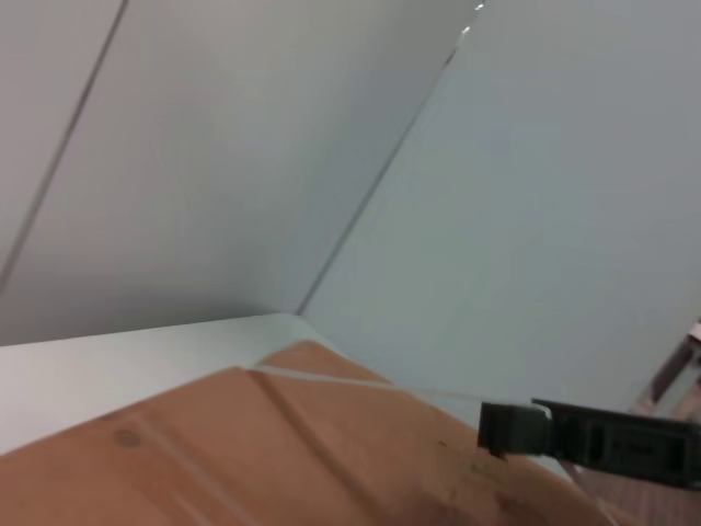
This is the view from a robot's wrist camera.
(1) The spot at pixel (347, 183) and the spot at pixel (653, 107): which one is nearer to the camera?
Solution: the spot at pixel (653, 107)
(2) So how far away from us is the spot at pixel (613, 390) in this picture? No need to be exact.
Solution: 28 inches
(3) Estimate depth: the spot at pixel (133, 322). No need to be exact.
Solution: 28 inches
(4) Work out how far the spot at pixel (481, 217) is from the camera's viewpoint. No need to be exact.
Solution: 29 inches
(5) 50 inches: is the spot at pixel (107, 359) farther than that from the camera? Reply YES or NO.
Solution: NO
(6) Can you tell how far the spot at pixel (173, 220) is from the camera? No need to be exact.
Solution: 26 inches
